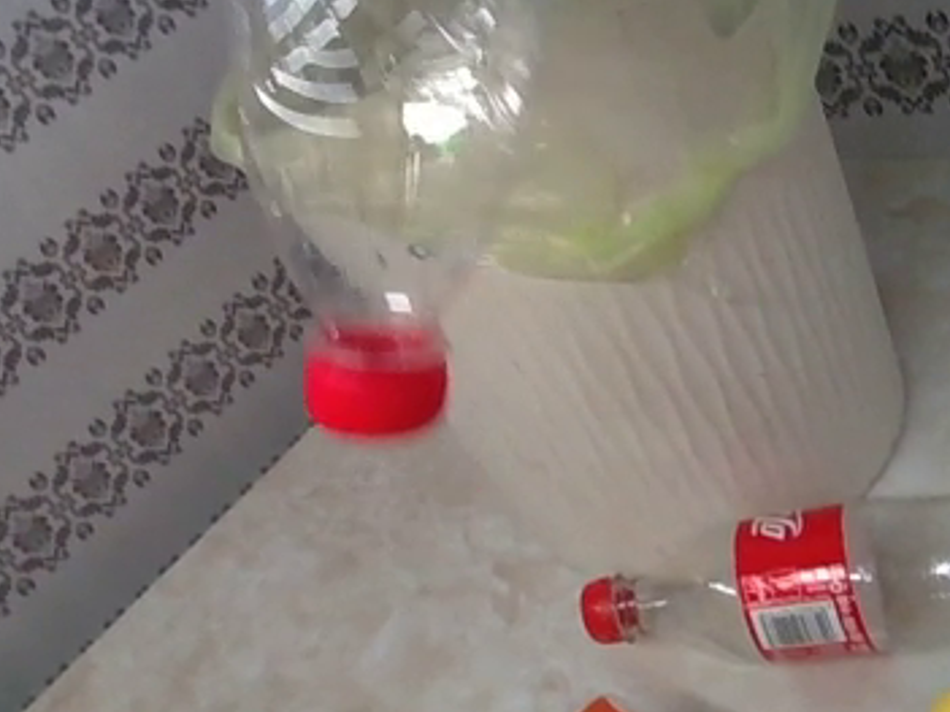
grip width for the red label at (788, 559) ... 4cm
the red label at (788, 559) range from camera ... 44cm
